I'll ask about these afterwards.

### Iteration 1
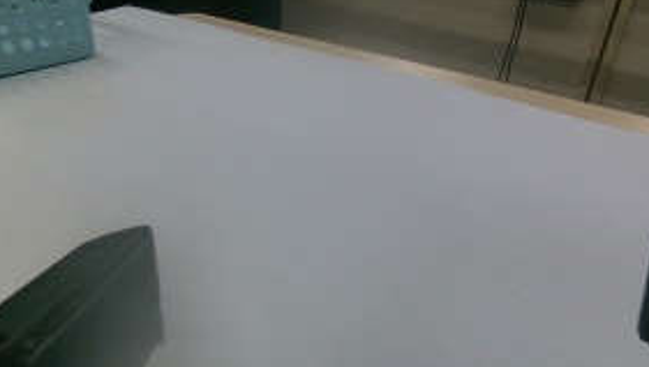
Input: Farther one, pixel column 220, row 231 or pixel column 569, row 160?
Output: Pixel column 569, row 160 is further.
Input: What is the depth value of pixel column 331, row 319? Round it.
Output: 8 in from the camera.
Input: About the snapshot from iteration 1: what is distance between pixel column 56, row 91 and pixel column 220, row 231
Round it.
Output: Best guess: 10 in.

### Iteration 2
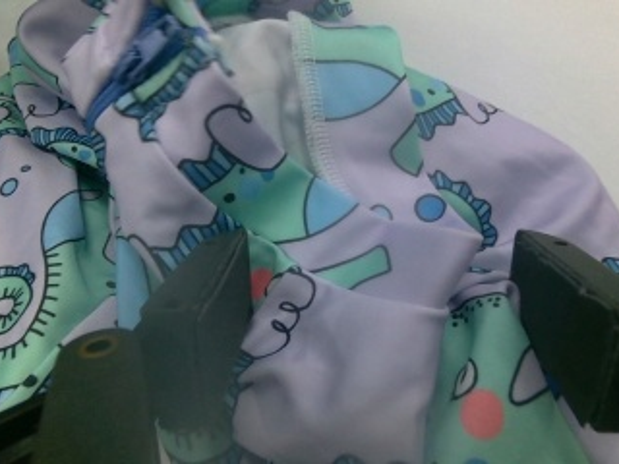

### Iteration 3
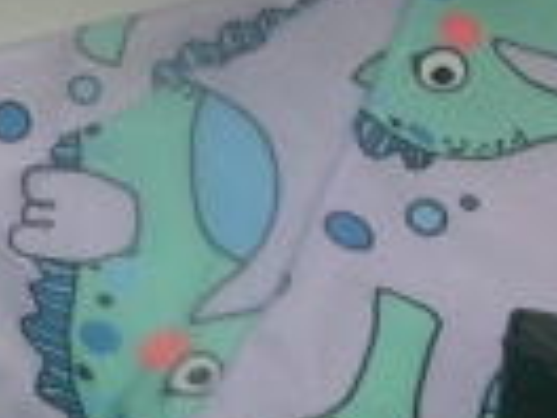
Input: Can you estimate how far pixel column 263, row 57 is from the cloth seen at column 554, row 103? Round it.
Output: About 2 in, straight-line.
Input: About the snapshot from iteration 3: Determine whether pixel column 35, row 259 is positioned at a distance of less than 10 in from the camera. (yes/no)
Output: Yes
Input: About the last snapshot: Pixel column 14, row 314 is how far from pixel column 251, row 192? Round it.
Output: 2 in
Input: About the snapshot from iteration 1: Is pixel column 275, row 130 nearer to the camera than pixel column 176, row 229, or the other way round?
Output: I'd say pixel column 176, row 229.
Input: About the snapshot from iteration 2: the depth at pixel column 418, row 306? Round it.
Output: Estimated at 3 in.
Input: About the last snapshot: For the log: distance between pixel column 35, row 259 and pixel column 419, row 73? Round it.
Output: 3 in
